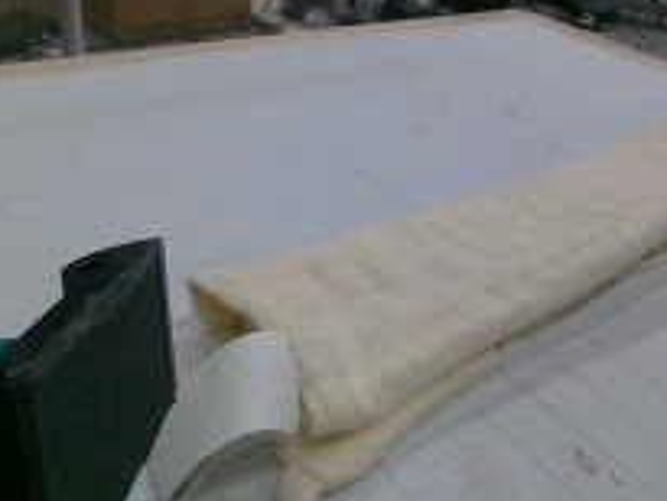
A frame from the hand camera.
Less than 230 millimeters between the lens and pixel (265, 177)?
no

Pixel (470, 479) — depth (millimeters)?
around 192 millimeters

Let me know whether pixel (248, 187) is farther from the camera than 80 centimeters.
no

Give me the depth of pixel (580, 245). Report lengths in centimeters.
around 25.0 centimeters

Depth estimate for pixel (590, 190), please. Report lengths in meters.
around 0.299 meters

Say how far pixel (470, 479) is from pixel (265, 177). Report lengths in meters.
around 0.178 meters

